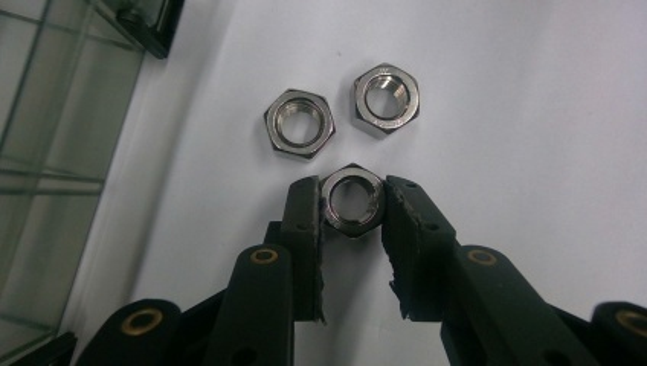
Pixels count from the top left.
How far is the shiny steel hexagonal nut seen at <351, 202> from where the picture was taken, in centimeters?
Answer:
10.4 cm.
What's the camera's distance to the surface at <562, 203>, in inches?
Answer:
4.8 in.
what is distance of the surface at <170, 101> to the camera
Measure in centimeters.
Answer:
11.3 cm.
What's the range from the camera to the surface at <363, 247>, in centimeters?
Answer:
11.5 cm.
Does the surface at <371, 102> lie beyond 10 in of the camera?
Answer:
No.
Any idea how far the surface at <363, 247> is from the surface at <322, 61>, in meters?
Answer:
0.067 m.
